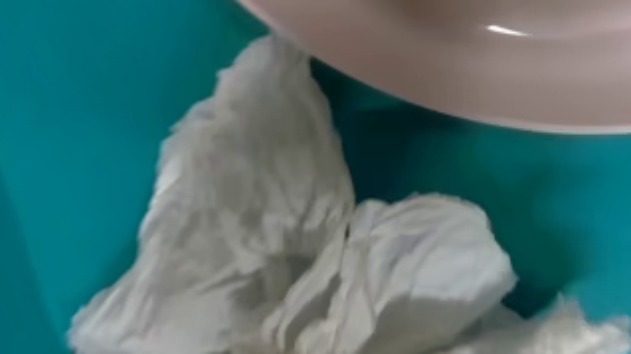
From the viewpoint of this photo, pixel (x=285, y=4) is 11.2 cm away.
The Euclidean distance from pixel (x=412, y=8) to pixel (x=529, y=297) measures 6.9 cm.
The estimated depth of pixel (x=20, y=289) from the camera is 15.8 cm.
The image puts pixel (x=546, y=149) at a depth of 13.1 cm.
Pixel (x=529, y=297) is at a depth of 14.0 cm.
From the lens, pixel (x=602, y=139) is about 12.9 cm away.
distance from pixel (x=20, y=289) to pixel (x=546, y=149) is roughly 12.3 cm
